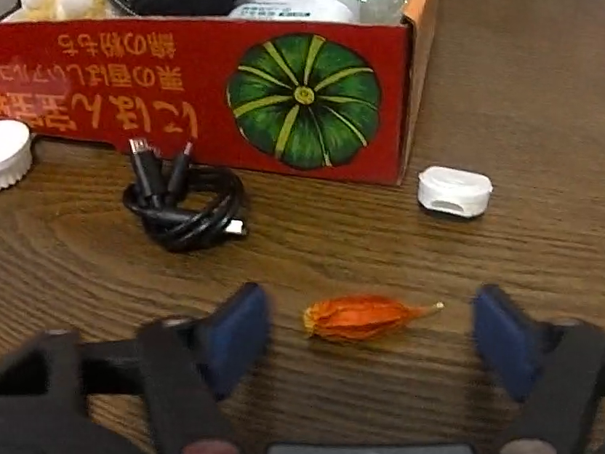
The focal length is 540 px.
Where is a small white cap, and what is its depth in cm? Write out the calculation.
Position in the image: (453, 192)
Opposite edges: (419, 185), (488, 199)
Apparent size = sqrt((488 - 419)^2 + (199 - 185)^2) = 70 px
Physical size: about 2.7 cm
Distance from the camera = focal length * physical size / apparent size = 540 * 2.7 / 70 = 20.8 cm
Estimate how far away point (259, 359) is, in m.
0.156
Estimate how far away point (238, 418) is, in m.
0.139
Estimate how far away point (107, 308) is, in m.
0.167
